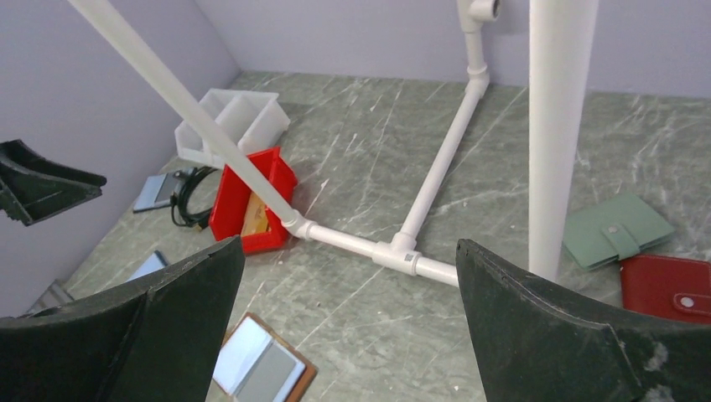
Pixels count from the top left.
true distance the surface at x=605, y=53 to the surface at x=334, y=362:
58.2 cm
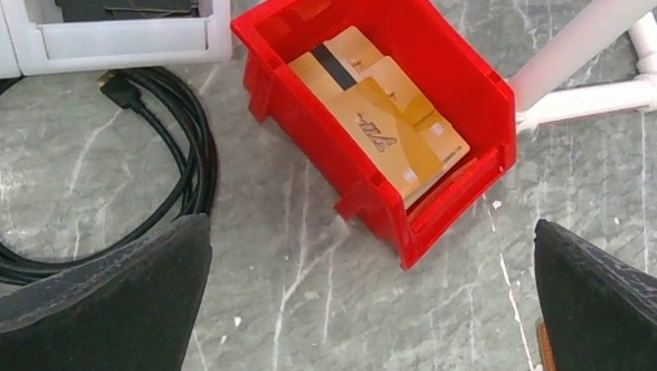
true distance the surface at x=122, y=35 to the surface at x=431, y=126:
21.2 cm
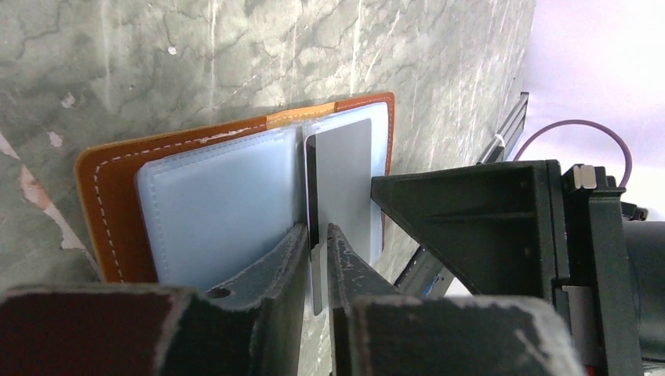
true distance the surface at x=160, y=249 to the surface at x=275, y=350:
4.8 cm
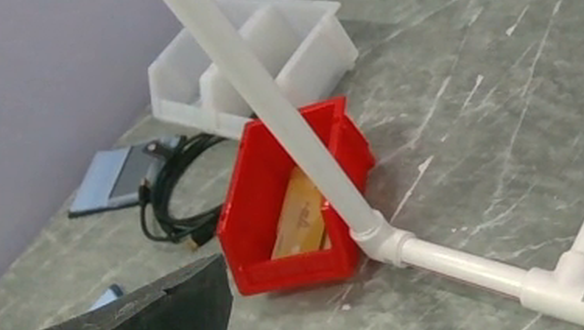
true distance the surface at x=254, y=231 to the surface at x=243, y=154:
8.1 cm
